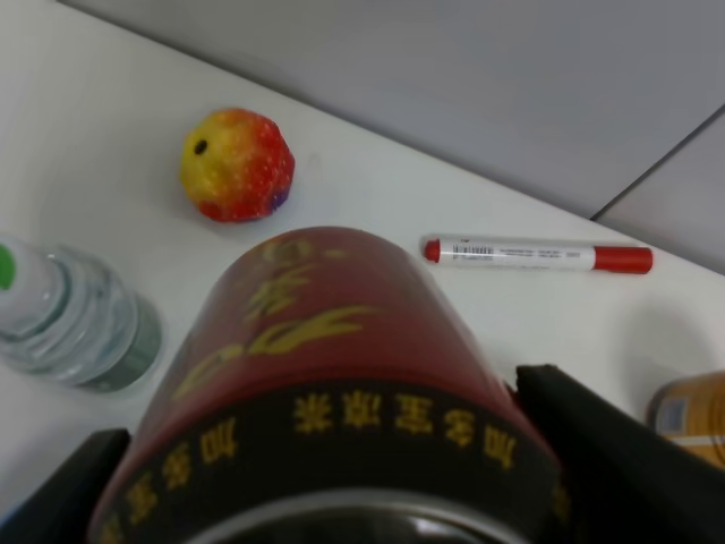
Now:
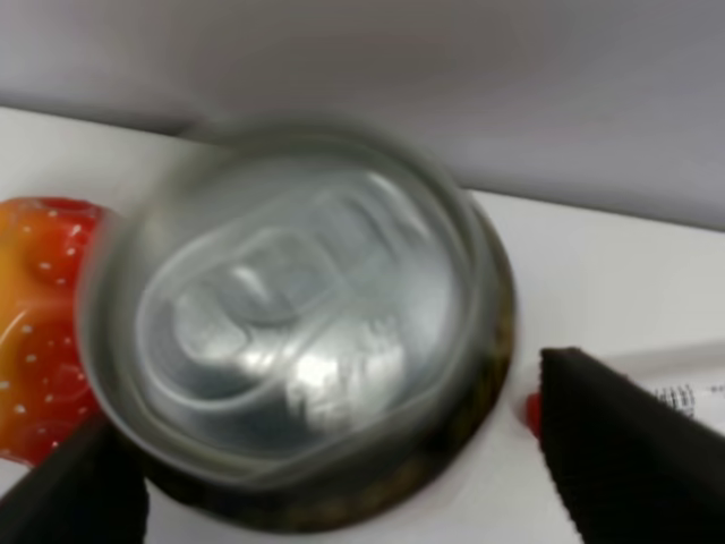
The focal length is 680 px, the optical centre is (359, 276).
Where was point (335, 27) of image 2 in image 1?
[404, 72]
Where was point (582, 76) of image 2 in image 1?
[495, 116]
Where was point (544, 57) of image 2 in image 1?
[482, 105]
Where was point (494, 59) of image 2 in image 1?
[463, 100]
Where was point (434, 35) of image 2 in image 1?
[442, 86]
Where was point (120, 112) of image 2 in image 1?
[279, 74]
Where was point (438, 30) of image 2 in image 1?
[445, 84]
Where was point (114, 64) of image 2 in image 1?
[295, 55]
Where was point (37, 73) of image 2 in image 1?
[251, 47]
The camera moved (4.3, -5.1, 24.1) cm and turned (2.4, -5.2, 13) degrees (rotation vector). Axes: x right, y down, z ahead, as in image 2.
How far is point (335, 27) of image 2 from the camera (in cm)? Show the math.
Same point in image 1: (404, 72)
Lens distortion: small
Corrected for the turn = (404, 72) rotated by (-2.4, 5.2, -13) degrees = (421, 89)
Shift in x = 421 - 335 = 86 px
Pixels from centre = 421 - 359 = 62 px
Depth = (focal length · move right - pixels from centre · move ahead) / shift = (680 · 4.3 - 62 · 24.1) / 86 = (2924 - 1494.2) / 86 = 1429.8 / 86 = 16.6 cm
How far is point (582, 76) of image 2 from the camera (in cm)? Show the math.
Same point in image 1: (495, 116)
Lens distortion: small
Corrected for the turn = (495, 116) rotated by (-2.4, 5.2, -13) degrees = (521, 109)
Shift in x = 521 - 582 = -61 px
Pixels from centre = 521 - 359 = 162 px
Depth = (focal length · move right - pixels from centre · move ahead) / shift = (680 · 4.3 - 162 · 24.1) / (-61) = (2924 - 3904.2) / (-61) = -980.2 / (-61) = 16.1 cm
